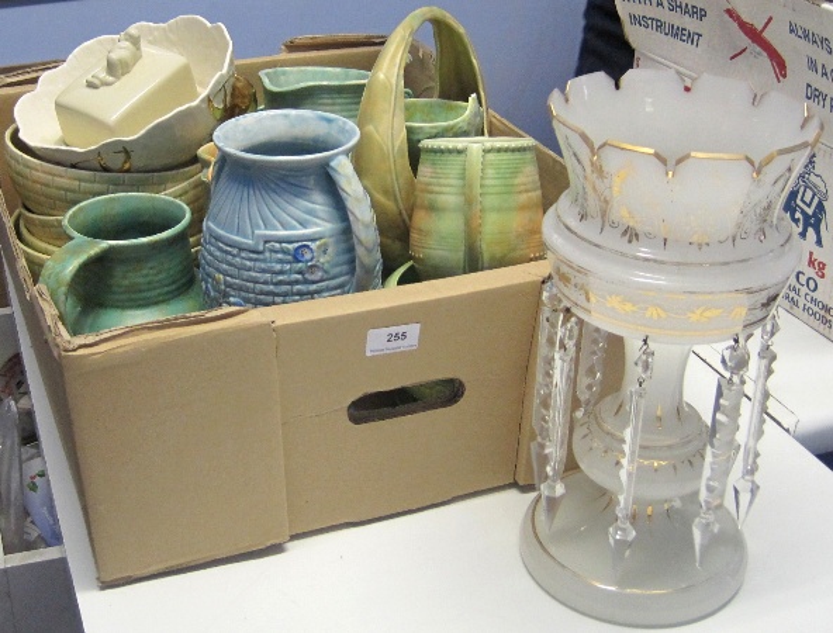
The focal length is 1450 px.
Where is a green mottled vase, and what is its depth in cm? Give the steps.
Position in the image: (123, 263)
Opposite edges: (52, 298), (187, 232)
Span in the image = √((187 − 52)² + (298 − 232)²) = 150 px
Physical span ≈ 11.1 cm
Distance from the camera = focal length × physical span ÷ span in the image = 1450 × 11.1 ÷ 150 = 107.3 cm
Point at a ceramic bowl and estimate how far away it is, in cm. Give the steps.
Position in the image: (158, 134)
Opposite edges: (26, 142), (231, 64)
Span in the image = √((231 − 26)² + (142 − 64)²) = 219 px
Physical span ≈ 18.6 cm
Distance from the camera = focal length × physical span ÷ span in the image = 1450 × 18.6 ÷ 219 = 123.2 cm
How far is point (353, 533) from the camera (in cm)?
108.9
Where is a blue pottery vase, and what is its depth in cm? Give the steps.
Position in the image: (287, 213)
Opposite edges: (283, 303), (290, 110)
Span in the image = √((290 − 283)² + (303 − 110)²) = 193 px
Physical span ≈ 13.7 cm
Distance from the camera = focal length × physical span ÷ span in the image = 1450 × 13.7 ÷ 193 = 102.9 cm
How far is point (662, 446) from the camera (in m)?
1.040
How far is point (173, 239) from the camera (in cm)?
107.6
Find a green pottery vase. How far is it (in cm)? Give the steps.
Position in the image: (390, 123)
Opposite edges: (384, 269), (438, 7)
Span in the image = √((438 − 384)² + (269 − 7)²) = 268 px
Physical span ≈ 20.6 cm
Distance from the camera = focal length × physical span ÷ span in the image = 1450 × 20.6 ÷ 268 = 111.5 cm
